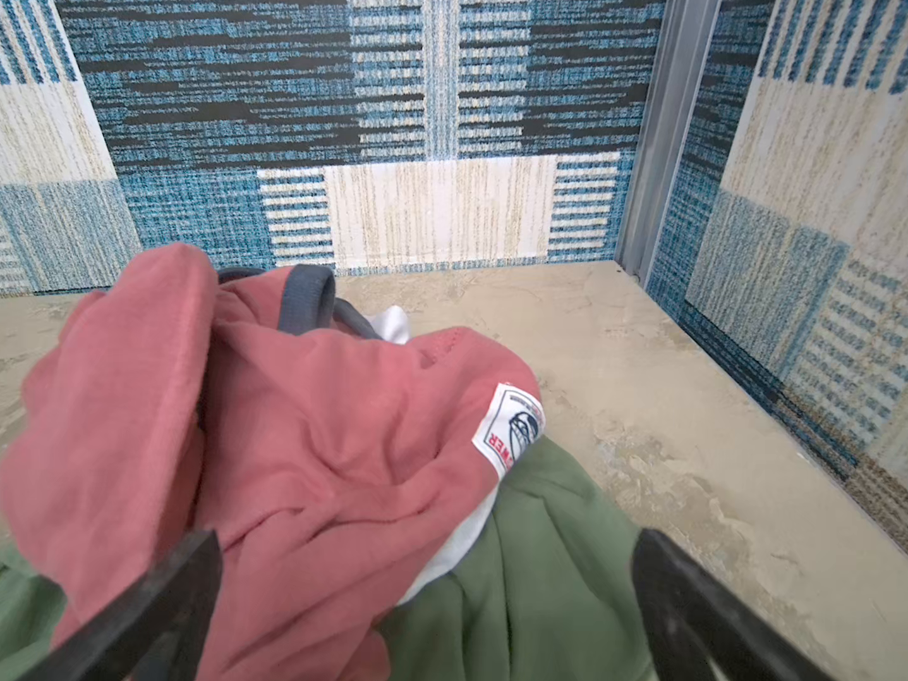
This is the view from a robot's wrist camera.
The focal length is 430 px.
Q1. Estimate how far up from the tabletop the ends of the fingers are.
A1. ~4.9 inches.

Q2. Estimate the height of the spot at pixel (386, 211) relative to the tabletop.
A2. ~2.1 inches.

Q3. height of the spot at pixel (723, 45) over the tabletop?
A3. ~7.8 inches.

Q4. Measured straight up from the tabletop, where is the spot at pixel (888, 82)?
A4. ~7.3 inches.

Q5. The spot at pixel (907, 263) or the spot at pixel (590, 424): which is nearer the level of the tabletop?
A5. The spot at pixel (590, 424).

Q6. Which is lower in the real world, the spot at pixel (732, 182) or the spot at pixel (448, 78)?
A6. The spot at pixel (732, 182).

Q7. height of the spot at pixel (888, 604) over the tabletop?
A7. ~0.0 inches.

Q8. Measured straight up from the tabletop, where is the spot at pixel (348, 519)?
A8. ~3.7 inches.

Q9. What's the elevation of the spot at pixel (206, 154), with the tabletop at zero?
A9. ~4.7 inches.

